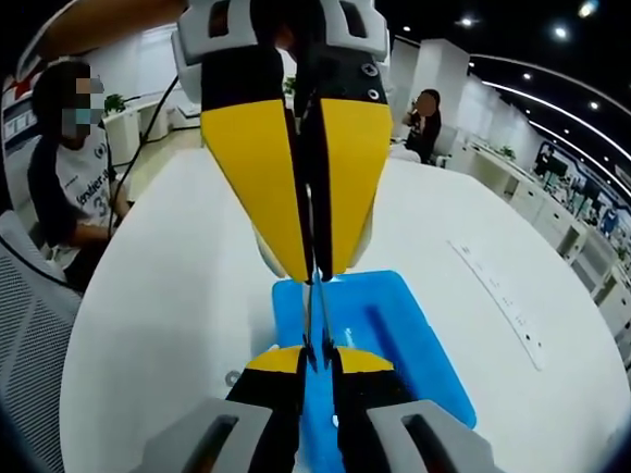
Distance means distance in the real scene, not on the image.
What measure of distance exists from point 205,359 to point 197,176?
15.31 inches

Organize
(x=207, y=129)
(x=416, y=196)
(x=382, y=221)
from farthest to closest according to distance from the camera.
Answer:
(x=416, y=196), (x=382, y=221), (x=207, y=129)

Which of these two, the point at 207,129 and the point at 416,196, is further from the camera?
the point at 416,196

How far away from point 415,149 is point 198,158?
7.237 ft

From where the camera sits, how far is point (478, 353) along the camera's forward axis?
0.193 metres

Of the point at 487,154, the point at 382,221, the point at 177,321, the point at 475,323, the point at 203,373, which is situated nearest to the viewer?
the point at 203,373

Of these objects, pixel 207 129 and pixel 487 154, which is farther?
pixel 487 154

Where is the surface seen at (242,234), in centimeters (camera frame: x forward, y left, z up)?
(30.6, 10.1, 0.3)

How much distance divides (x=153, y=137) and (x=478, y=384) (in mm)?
4325

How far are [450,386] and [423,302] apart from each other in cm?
13.5

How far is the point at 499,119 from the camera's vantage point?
11.793ft

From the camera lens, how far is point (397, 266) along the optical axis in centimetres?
29.8

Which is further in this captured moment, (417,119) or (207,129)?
(417,119)

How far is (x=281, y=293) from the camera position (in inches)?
6.98

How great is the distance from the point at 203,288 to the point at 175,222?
0.477 ft

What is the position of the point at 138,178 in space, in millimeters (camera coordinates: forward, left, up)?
(1873, 1896, 634)

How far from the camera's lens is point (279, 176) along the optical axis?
0.168 ft

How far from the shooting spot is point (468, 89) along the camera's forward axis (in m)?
3.162

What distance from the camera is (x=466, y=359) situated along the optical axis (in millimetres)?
188

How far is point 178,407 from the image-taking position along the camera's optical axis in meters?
0.121

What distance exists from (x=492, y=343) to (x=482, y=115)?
220.33 inches

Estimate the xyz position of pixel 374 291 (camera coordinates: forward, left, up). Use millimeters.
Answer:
(221, -59, -56)

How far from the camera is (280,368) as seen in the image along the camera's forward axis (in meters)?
0.080
